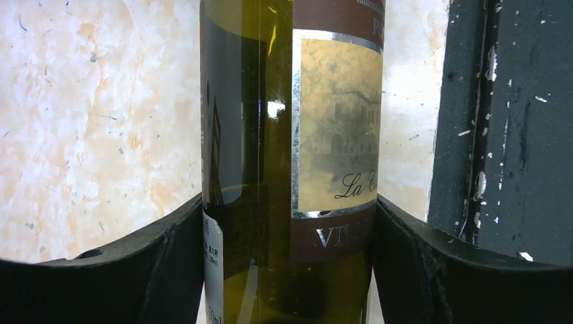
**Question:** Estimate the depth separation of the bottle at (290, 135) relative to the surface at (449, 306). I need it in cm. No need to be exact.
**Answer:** 2 cm

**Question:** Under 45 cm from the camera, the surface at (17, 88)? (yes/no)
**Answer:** yes

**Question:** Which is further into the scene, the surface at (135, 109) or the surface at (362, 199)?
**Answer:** the surface at (135, 109)

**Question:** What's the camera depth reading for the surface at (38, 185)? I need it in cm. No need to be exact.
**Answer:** 25 cm

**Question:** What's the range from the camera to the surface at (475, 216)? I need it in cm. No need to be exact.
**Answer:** 15 cm

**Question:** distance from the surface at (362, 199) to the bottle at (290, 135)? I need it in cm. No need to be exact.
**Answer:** 4 cm

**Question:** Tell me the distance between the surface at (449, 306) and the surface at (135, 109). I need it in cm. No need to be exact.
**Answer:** 23 cm

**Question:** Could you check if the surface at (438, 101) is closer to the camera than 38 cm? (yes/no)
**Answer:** yes

